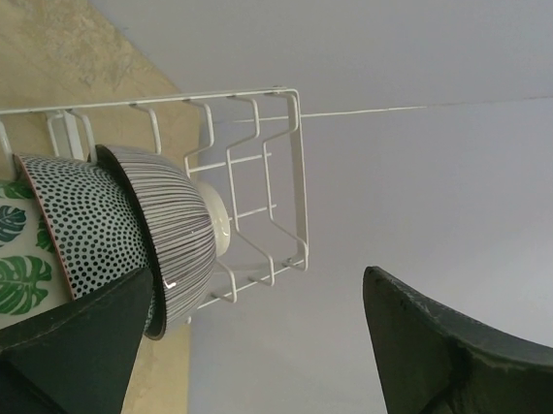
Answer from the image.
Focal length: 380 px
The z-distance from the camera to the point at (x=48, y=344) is 7.9 cm.
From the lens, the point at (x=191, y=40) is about 44.7 cm away.
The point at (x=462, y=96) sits 57.0 cm from the camera.
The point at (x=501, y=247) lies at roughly 54.5 cm from the camera.
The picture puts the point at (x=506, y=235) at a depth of 54.6 cm.
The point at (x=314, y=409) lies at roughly 55.8 cm from the camera.
